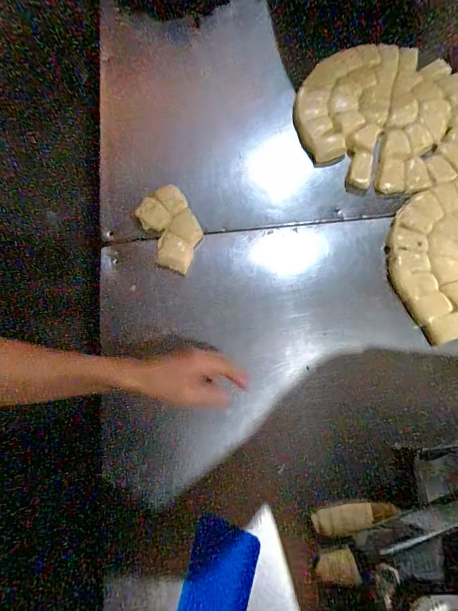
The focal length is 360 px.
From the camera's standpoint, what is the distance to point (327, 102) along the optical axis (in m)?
0.644

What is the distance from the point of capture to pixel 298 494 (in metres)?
0.499

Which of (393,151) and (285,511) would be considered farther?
(393,151)

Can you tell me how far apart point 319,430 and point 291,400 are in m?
0.057

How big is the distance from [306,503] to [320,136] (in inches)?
23.40

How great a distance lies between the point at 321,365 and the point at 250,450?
6.38 inches

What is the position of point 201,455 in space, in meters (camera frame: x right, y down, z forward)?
(-0.041, 0.219, 0.520)

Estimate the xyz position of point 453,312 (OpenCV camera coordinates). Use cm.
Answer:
(34.3, 1.1, 54.5)

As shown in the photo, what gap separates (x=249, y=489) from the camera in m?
0.506

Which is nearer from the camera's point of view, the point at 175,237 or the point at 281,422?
the point at 281,422

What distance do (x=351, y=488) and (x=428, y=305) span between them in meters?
0.296

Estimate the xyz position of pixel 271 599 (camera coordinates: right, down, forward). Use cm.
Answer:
(5.6, 38.5, 46.7)

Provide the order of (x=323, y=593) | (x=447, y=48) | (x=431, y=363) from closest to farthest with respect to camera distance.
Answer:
1. (x=323, y=593)
2. (x=431, y=363)
3. (x=447, y=48)

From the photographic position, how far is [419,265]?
562mm

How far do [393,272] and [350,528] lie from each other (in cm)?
37.6

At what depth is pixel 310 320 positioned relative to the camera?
0.558 meters

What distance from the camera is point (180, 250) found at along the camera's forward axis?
0.581m

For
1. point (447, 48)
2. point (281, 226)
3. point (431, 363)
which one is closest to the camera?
point (431, 363)

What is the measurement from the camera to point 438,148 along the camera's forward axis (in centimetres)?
63.4

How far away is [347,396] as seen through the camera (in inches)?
20.52

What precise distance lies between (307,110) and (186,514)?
0.695 metres

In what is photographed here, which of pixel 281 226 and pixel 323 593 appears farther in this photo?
pixel 281 226

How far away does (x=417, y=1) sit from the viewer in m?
0.657
